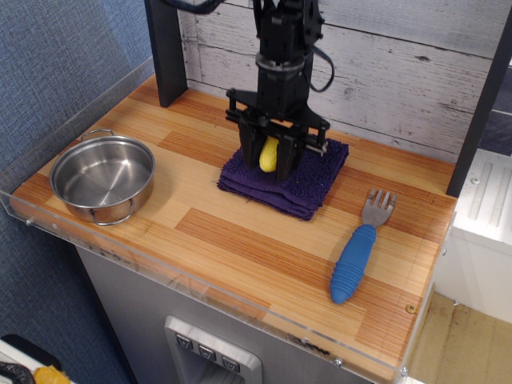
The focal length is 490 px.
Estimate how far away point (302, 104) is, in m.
0.43
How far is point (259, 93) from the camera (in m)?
0.41
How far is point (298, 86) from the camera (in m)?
0.41
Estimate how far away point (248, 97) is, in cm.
43.6
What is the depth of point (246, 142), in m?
0.45
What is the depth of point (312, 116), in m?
0.41
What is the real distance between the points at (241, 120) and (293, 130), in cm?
5.0
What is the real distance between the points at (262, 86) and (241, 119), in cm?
4.2
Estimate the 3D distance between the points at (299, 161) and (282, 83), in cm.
8.5
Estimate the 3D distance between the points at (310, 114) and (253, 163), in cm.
8.0
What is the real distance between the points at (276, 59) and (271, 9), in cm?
4.6
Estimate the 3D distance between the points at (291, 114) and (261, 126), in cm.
3.5
